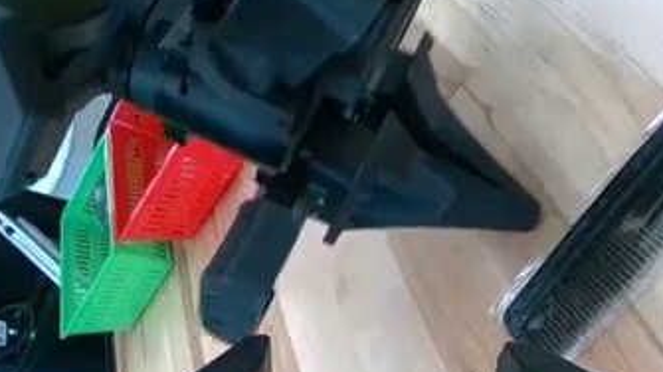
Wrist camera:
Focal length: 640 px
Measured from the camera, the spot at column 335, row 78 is 0.23 m away.
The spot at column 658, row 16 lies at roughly 0.24 m from the camera.
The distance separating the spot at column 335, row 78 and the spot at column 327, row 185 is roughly 0.04 m.
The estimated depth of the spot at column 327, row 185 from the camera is 0.23 m.
